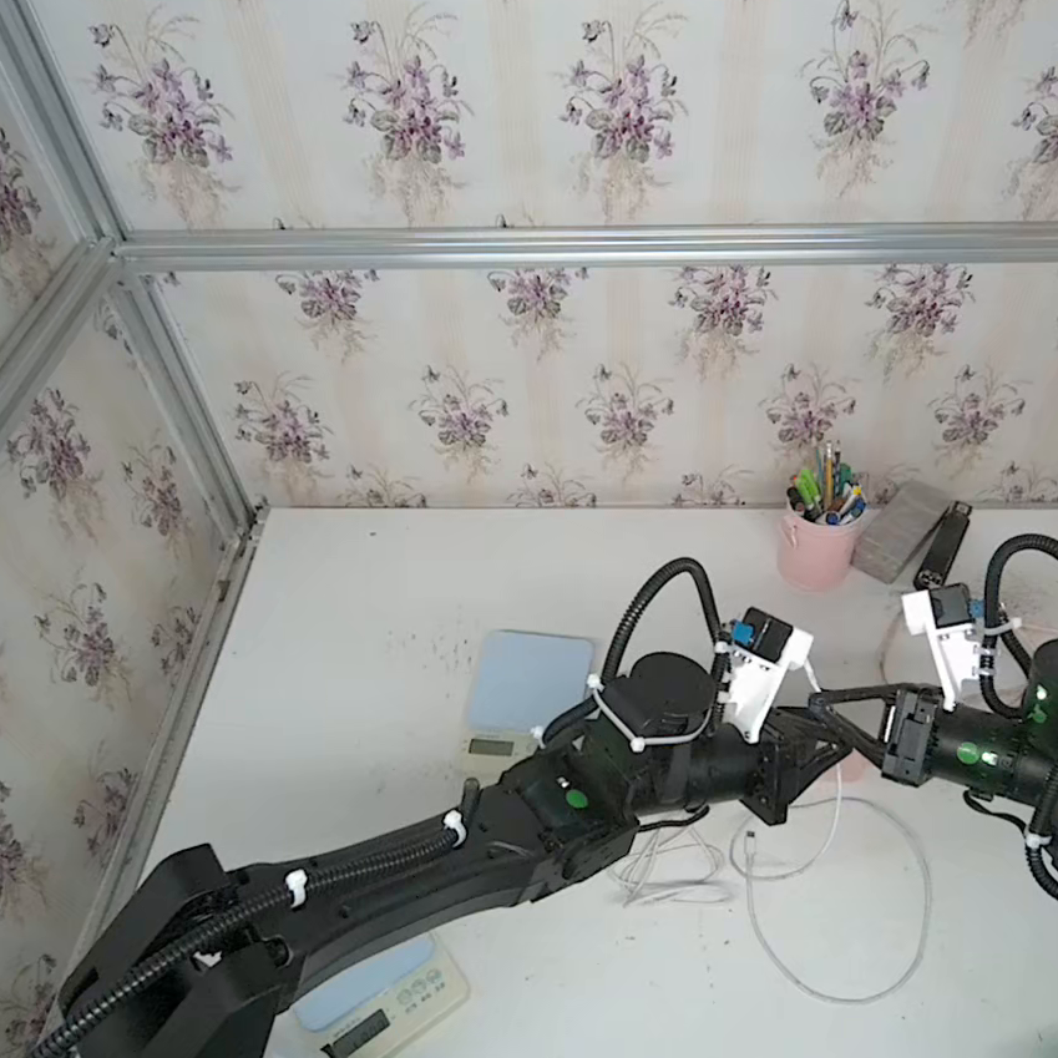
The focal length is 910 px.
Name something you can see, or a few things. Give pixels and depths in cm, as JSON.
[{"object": "near blue electronic scale", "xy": [383, 1007], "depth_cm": 80.3}, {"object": "pink metal pen bucket", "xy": [815, 557], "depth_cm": 111.0}, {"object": "aluminium enclosure frame", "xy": [119, 258], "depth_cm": 93.1}, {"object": "black stapler", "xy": [950, 530], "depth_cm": 118.8}]
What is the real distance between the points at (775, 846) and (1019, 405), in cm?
65.0
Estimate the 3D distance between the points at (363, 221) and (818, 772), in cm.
72.6
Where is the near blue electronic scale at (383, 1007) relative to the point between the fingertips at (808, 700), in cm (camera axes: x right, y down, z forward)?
-35.9, 28.0, 8.8
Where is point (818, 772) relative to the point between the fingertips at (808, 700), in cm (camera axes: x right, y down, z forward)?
0.4, 5.2, -2.0
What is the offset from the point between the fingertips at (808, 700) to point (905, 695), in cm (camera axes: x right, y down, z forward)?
6.0, -1.0, -5.8
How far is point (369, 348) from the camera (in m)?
1.07
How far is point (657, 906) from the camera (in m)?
0.88
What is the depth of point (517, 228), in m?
0.97
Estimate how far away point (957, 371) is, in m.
1.12
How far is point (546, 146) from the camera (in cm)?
91.5
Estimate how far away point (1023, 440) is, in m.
1.19
